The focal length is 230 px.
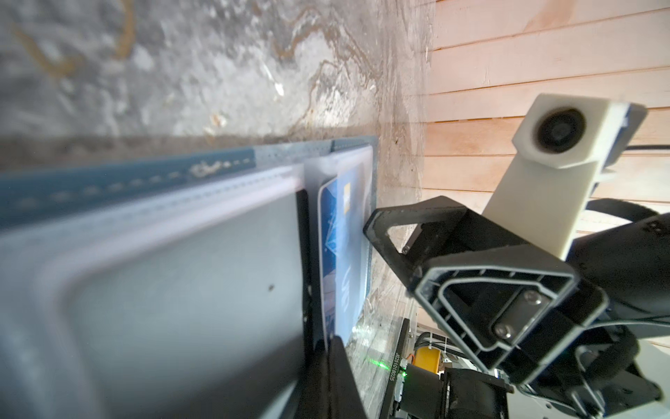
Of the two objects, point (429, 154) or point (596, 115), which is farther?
point (429, 154)

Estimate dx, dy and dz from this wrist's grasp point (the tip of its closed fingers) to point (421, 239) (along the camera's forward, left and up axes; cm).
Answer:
(6.9, -6.5, 3.5)

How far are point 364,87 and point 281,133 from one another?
81 millimetres

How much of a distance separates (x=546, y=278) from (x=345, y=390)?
11.1 cm

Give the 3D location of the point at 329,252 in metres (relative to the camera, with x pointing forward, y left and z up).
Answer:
(0.084, 0.000, -0.012)

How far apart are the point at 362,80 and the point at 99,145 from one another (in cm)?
12.3

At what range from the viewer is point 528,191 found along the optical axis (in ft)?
0.468

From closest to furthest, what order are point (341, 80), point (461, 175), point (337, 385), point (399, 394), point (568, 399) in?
1. point (337, 385)
2. point (341, 80)
3. point (568, 399)
4. point (399, 394)
5. point (461, 175)

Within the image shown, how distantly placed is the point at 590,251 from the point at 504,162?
36.3cm

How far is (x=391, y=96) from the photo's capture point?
18.6cm

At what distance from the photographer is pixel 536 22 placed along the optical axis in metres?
0.369

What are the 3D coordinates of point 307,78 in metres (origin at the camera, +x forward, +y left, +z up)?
(0.084, 0.007, 0.046)

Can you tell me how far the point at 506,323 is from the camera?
0.121 m

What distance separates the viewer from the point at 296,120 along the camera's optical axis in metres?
0.081

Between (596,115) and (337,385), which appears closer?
(337,385)

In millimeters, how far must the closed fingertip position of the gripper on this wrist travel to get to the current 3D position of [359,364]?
117

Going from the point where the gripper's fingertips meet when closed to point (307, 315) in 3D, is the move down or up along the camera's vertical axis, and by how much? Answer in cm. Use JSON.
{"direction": "up", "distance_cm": 1.9}

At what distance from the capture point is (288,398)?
75 mm

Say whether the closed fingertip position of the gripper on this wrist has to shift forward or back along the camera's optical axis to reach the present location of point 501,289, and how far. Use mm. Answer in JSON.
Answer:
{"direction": "forward", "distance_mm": 28}

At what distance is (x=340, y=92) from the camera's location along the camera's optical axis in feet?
0.351

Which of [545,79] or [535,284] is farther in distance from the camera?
[545,79]

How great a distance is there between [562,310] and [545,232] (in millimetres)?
39

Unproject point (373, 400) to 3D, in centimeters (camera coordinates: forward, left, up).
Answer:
(26.6, -5.2, -19.5)

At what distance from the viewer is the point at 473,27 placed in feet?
1.315

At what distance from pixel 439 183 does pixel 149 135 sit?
1.866ft

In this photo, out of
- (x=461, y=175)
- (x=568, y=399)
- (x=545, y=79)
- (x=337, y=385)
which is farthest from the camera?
(x=461, y=175)

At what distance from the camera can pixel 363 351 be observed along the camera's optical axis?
0.197 metres
